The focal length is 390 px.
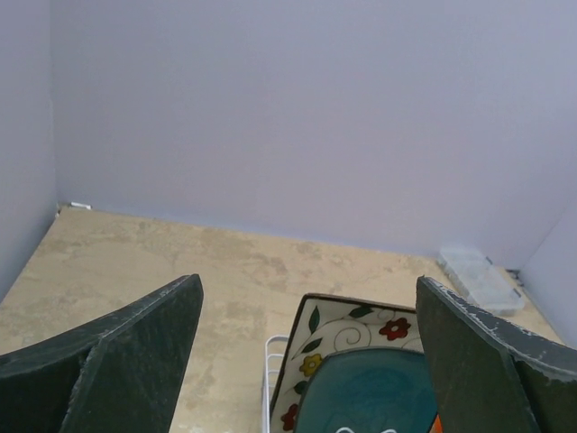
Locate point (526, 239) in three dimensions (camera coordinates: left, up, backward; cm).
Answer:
(-66.1, -6.4, -101.8)

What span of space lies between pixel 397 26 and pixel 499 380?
0.74 meters

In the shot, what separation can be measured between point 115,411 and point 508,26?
2.837 feet

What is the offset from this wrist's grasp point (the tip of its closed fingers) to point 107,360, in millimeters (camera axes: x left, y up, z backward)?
(47, -6, 60)

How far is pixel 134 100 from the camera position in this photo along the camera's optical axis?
0.73m

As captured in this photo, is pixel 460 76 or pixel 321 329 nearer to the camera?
pixel 321 329

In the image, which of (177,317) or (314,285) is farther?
(314,285)

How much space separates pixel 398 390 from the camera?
470 millimetres

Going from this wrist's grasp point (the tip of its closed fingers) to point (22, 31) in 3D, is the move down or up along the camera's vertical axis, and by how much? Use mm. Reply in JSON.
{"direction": "up", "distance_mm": 285}

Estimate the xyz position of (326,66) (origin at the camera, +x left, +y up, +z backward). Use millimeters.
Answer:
(-72, 279, -720)

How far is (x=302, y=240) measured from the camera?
0.93m

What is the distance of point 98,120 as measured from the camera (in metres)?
0.75

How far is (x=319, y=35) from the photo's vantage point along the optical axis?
2.262 feet

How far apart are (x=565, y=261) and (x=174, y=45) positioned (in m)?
1.04

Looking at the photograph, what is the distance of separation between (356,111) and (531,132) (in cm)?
41.9

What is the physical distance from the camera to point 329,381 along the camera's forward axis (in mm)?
451

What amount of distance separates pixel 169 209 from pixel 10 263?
0.956ft

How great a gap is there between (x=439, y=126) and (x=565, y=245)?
51.4 centimetres

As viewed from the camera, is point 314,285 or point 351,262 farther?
point 351,262

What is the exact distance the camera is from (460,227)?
96.9 cm

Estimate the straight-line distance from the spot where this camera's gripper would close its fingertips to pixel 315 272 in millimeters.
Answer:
698

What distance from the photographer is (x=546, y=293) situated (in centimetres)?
98.6

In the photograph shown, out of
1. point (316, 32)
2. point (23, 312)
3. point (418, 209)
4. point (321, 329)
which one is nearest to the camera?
point (321, 329)

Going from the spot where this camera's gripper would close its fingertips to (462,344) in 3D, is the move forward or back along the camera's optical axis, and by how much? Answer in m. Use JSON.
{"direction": "back", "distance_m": 0.056}

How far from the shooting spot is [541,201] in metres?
0.95

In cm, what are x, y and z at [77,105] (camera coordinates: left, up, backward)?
(37.5, 19.9, -73.0)

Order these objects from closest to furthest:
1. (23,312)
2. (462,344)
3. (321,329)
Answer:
(462,344), (321,329), (23,312)
